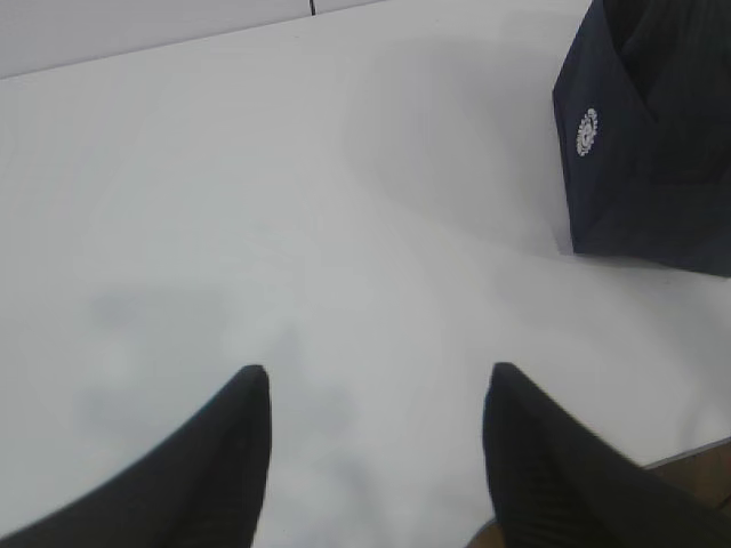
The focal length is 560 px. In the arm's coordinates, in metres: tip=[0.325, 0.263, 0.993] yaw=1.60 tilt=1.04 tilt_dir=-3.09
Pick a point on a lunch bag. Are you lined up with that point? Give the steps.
Lunch bag: pixel (657, 137)
Spot straight below the gripper: below the picture
Gap right in the picture ≈ 0.169 m
Gap up in the picture ≈ 0.220 m
Picture right, in the arm's axes = (cos(yaw), sin(yaw)) = (cos(1.60), sin(1.60)) = (-0.029, 1.000)
Picture up, in the arm's axes = (-sin(yaw), cos(yaw)) = (-1.000, -0.029)
Move = gap right * picture right + gap up * picture up = 0.169 * (-0.029, 1.000) + 0.220 * (-1.000, -0.029) = (-0.225, 0.163) m
New position = tip + move = (0.325, 0.263) + (-0.225, 0.163) = (0.100, 0.426) m
Distance to move = sqrt((-0.225)^2 + 0.163^2) = 0.278 m
Lined up (within 0.02 m)? 0.278 >= 0.02, so no
